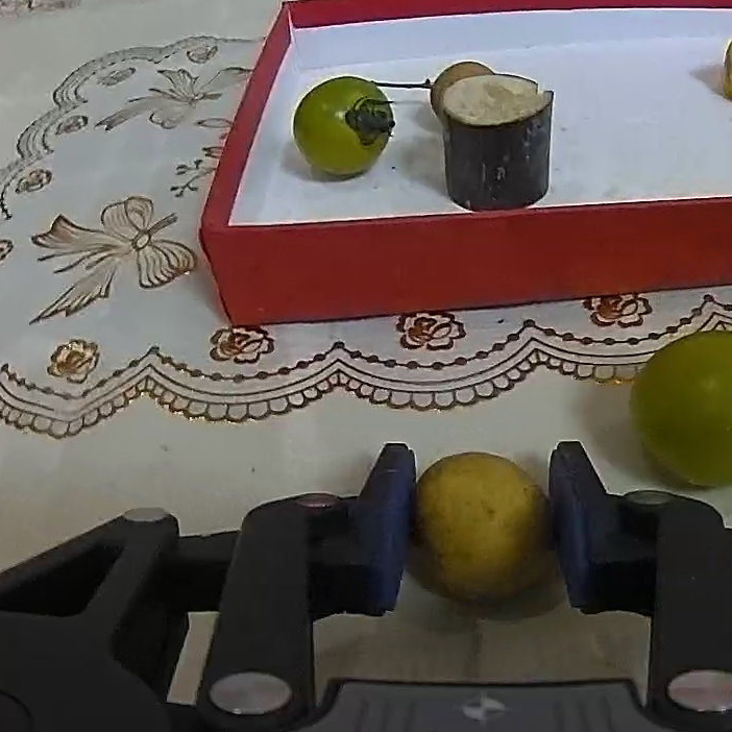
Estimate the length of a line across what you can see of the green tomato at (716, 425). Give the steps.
Physical size ≈ 3.4 cm
Opposite edges: (698, 331), (729, 486)
Size in pixels = √((729 − 698)² + (486 − 331)²) = 158 px
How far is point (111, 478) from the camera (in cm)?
17.1
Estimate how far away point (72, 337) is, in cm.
21.1
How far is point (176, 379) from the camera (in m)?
0.196
